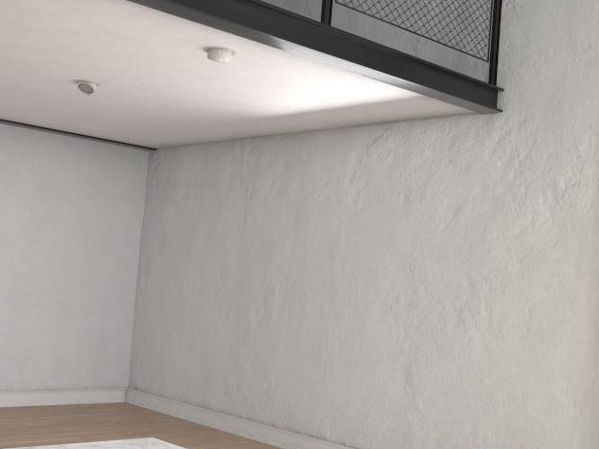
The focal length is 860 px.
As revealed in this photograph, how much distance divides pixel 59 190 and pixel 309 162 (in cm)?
255

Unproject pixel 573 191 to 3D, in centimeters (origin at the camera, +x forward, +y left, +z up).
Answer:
(500, -160, 19)

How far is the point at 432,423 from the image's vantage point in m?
5.59

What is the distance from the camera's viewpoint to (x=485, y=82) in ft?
18.2

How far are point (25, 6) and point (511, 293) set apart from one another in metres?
3.18

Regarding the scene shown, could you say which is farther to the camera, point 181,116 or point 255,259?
point 255,259

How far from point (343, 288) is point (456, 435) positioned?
1.42 m

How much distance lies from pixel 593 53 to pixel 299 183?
2.58 m

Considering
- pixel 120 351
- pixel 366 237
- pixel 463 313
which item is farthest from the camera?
pixel 120 351

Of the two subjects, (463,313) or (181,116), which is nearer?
(463,313)

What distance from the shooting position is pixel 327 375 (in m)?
6.36

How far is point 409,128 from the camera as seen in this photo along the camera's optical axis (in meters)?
6.00

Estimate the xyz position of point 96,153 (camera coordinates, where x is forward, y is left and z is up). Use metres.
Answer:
(8.16, 1.90, 0.67)

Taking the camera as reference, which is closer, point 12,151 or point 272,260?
point 272,260

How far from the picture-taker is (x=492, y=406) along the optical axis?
17.3 feet

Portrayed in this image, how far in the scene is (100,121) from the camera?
7121 mm

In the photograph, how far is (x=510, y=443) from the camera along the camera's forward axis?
202 inches

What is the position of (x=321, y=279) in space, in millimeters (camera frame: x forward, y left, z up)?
(6512, -166, -416)

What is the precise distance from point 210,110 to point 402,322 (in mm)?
2037

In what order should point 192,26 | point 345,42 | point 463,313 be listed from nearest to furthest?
point 192,26 → point 345,42 → point 463,313

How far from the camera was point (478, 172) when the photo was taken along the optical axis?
5.52 metres

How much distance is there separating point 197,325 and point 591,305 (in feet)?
12.5

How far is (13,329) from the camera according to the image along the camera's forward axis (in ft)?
25.0
